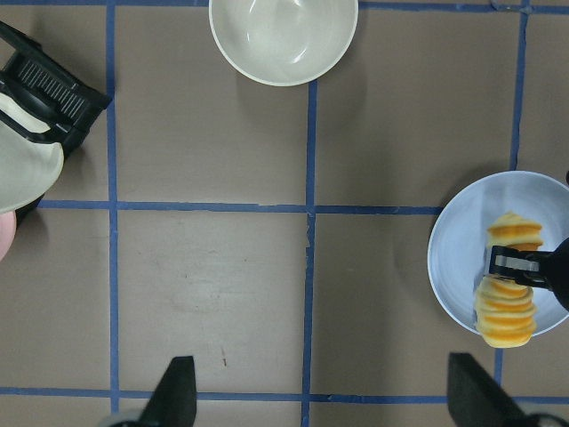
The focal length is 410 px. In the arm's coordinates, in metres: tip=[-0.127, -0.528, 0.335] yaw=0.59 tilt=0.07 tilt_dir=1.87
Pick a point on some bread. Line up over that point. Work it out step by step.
Bread: pixel (507, 303)
Spot straight below the gripper: (293, 249)
Offset right in the picture ≈ 0.233 m
Offset up in the picture ≈ -0.058 m
Picture right, in the arm's axes = (cos(yaw), sin(yaw)) = (cos(0.59), sin(0.59)) = (0.831, 0.556)
Picture up, in the arm's axes = (-sin(yaw), cos(yaw)) = (-0.556, 0.831)
Move = offset right × picture right + offset up × picture up = 0.233 × (0.831, 0.556) + (-0.058) × (-0.556, 0.831) = (0.226, 0.081) m
Target = tip + move = (-0.127, -0.528) + (0.226, 0.081) = (0.099, -0.447) m
Distance to move = √(0.226² + 0.081²) = 0.240 m
Lined up already (within 0.02 m)? 0.240 ≥ 0.02, so no
